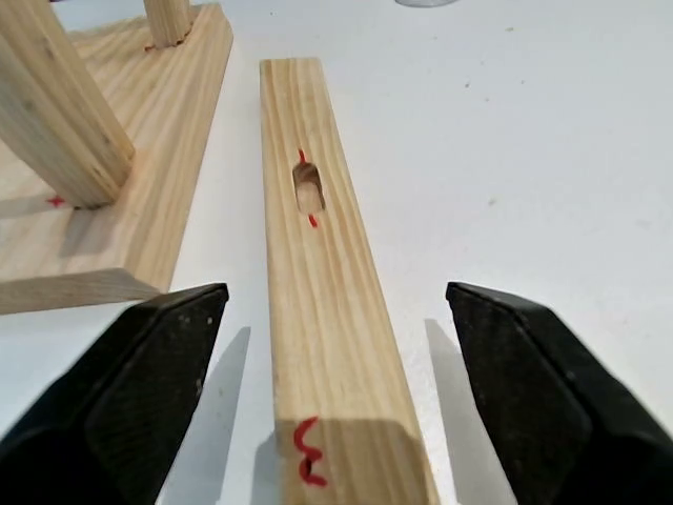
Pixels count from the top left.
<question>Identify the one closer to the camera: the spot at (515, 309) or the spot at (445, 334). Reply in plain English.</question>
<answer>The spot at (515, 309), it seems.</answer>
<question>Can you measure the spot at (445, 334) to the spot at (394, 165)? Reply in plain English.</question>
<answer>~3.4 inches</answer>
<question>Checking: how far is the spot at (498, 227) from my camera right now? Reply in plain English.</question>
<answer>It's 5.2 inches away.</answer>
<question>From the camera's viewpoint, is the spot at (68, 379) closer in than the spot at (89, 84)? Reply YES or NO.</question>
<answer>YES.</answer>
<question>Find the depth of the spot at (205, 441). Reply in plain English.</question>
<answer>Its depth is about 4.0 inches.</answer>
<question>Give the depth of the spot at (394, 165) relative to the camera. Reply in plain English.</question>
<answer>Around 6.1 inches.</answer>
